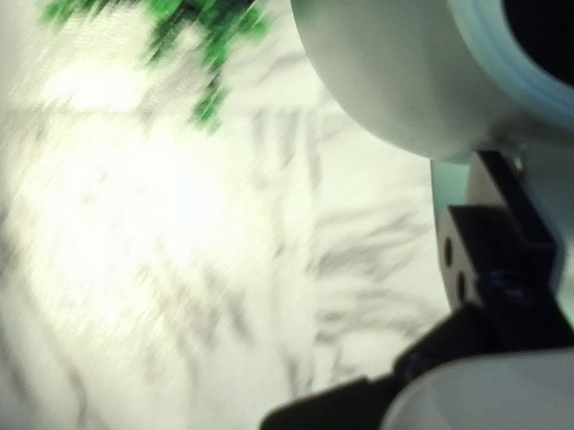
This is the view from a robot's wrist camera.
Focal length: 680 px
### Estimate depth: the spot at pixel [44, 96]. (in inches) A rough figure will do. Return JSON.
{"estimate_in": 20}

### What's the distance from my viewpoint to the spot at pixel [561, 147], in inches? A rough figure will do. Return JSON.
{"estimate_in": 5}

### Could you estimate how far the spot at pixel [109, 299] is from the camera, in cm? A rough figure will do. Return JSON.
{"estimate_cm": 56}

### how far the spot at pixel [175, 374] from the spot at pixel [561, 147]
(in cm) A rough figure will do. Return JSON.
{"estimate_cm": 50}

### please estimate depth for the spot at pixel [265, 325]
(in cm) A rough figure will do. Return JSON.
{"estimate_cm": 56}

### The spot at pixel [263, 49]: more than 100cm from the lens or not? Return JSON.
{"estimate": false}

